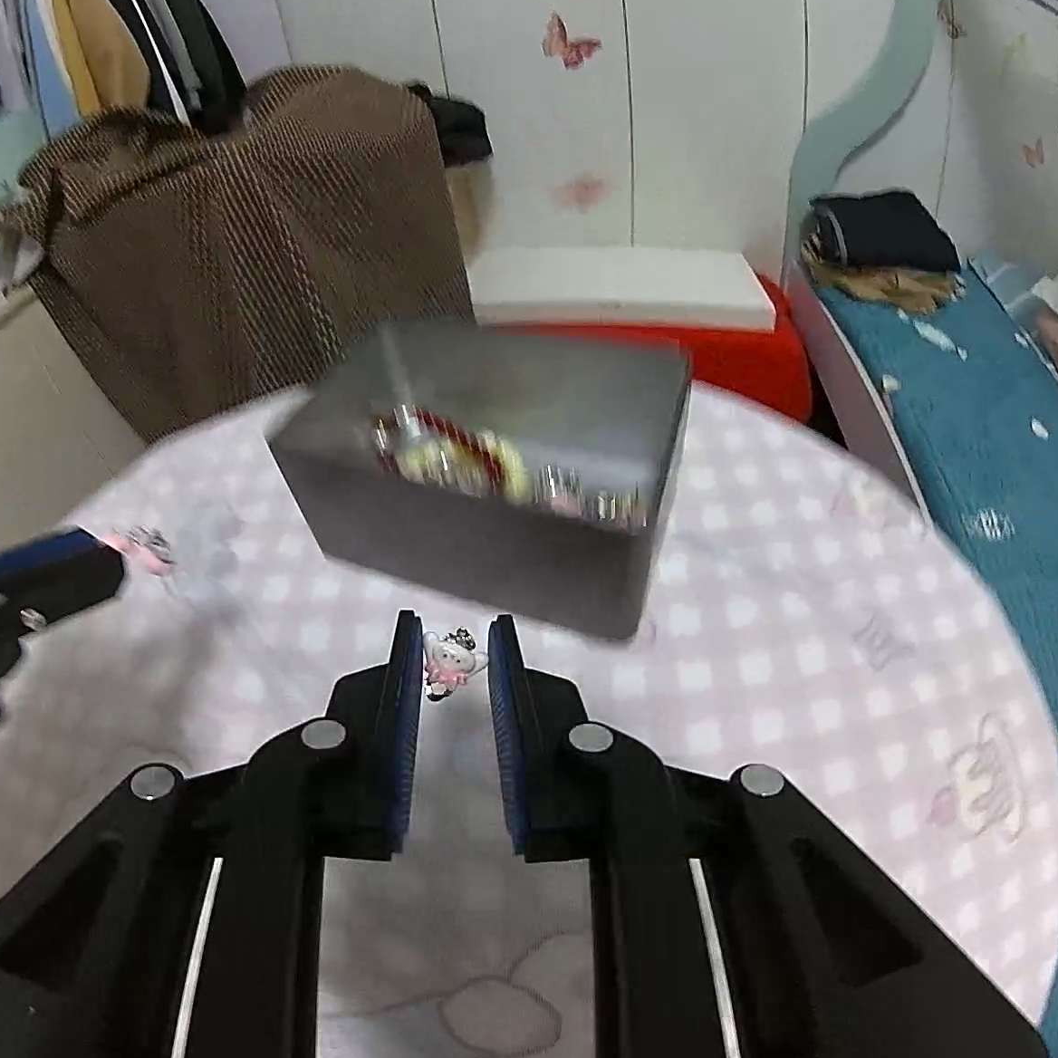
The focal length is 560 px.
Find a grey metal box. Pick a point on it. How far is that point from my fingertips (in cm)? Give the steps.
Where the fingertips would meet: at (456, 646), depth ~ 12.9 cm
Grey metal box: at (601, 409), depth ~ 23.6 cm
Ahead = object depth - fingertip depth = 23.6 - 12.9 = 10.7 cm
Right of the fingertips ~ 6.3 cm
Down from the fingertips ~ -7.2 cm
Straight-line distance = sqrt(ahead**2 + right**2 + down**2) = sqrt(10.7**2 + 6.3**2 + (-7.2)**2) = 14.4 cm
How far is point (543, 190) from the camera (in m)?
1.126
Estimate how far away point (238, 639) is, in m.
0.221
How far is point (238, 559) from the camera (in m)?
0.254
